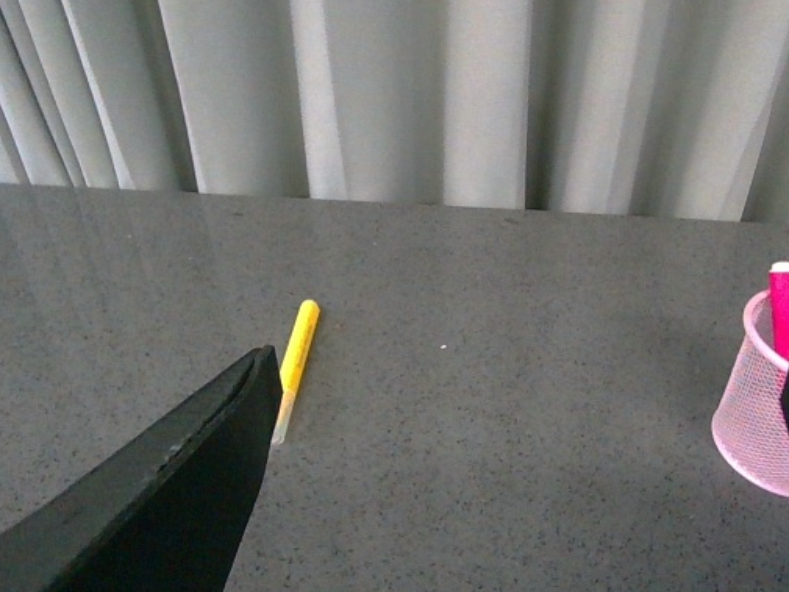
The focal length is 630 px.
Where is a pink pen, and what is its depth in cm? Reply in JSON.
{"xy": [786, 322], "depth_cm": 34.7}
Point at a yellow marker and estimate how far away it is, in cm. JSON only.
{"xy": [292, 364], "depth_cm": 44.0}
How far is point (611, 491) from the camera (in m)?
0.376
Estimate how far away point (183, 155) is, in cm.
68.1
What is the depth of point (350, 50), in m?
0.577
